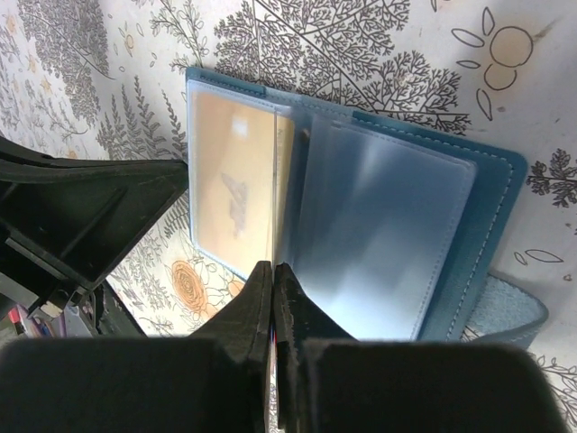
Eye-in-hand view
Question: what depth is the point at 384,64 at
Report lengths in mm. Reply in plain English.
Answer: The distance between the lens and the point at 384,64 is 131 millimetres.

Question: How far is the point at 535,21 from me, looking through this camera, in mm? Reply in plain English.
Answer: Measured from the camera, the point at 535,21 is 101 millimetres away.

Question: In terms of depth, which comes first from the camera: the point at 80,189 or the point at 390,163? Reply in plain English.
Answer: From the camera's viewpoint, the closer of the point at 80,189 and the point at 390,163 is the point at 390,163.

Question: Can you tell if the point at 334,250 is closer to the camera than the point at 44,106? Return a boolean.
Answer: True

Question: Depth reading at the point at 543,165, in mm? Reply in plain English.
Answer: The camera sees the point at 543,165 at a depth of 110 millimetres.

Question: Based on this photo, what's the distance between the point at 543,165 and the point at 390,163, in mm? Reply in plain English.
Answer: The distance from the point at 543,165 to the point at 390,163 is 44 millimetres.

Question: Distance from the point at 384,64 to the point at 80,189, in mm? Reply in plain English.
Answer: The point at 80,189 and the point at 384,64 are 157 millimetres apart.

